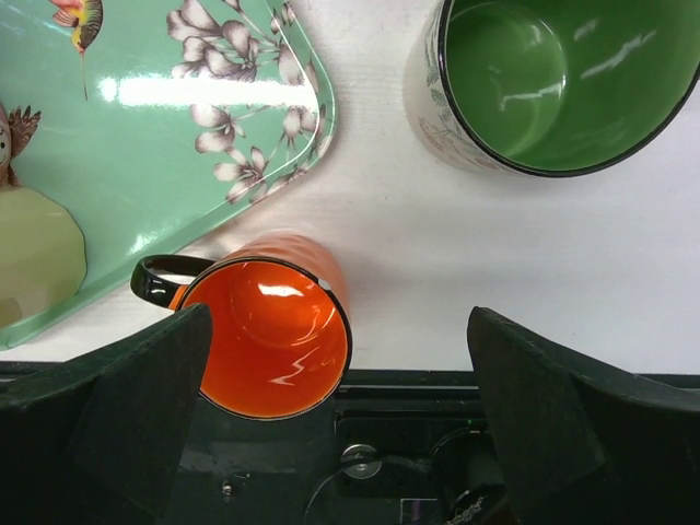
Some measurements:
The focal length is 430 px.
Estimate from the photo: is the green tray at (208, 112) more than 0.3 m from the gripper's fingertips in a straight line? No.
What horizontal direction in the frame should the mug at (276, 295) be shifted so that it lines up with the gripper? Right.
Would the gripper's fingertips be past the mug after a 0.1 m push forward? Yes.
